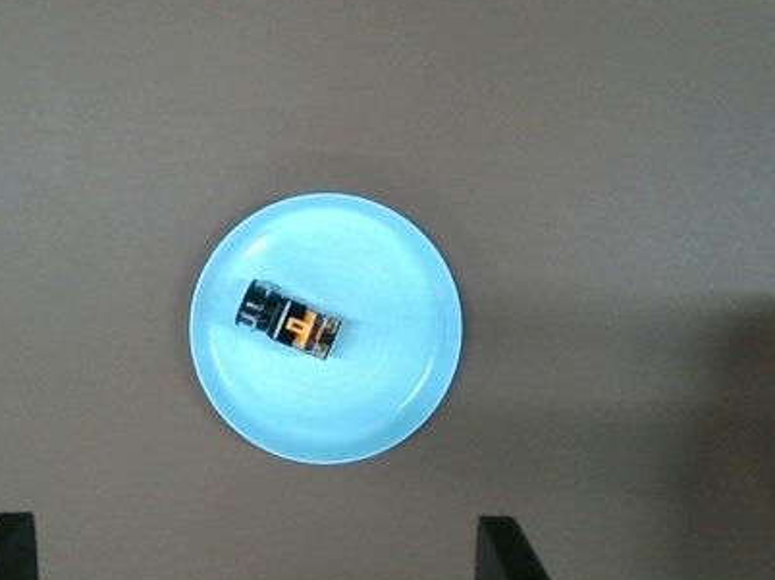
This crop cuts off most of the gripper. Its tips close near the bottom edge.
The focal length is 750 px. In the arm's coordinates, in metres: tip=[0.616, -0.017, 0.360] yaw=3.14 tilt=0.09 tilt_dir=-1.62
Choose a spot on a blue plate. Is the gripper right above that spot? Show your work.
Blue plate: pixel (342, 255)
Spot straight below the gripper: (288, 361)
Offset right in the picture ~ 0.040 m
Offset up in the picture ~ 0.074 m
Picture right, in the arm's axes = (cos(yaw), sin(yaw)) = (cos(3.14), sin(3.14)) = (-1.000, 0.002)
Picture up, in the arm's axes = (-sin(yaw), cos(yaw)) = (-0.002, -1.000)
Move = offset right * picture right + offset up * picture up = 0.040 * (-1.000, 0.002) + 0.074 * (-0.002, -1.000) = (-0.040, -0.074) m
New position = tip + move = (0.616, -0.017) + (-0.040, -0.074) = (0.576, -0.091) m
Length of the move = sqrt((-0.040)**2 + (-0.074)**2) = 0.084 m
Lined up (within 0.02 m)? 0.084 >= 0.02, so no
